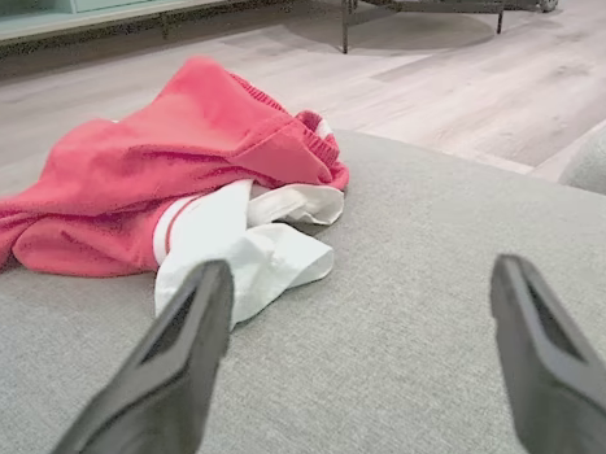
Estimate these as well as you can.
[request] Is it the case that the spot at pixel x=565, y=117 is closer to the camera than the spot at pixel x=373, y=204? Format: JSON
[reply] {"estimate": false}
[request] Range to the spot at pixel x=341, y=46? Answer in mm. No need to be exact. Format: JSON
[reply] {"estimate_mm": 2163}
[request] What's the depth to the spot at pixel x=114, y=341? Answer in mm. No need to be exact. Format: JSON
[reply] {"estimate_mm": 340}
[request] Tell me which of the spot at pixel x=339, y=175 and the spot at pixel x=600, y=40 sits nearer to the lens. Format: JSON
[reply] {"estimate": "spot at pixel x=339, y=175"}
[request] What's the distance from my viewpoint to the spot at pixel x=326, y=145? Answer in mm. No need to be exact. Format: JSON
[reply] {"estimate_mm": 423}
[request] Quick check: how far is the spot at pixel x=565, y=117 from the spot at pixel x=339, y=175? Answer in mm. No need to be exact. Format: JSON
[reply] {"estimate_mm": 1310}
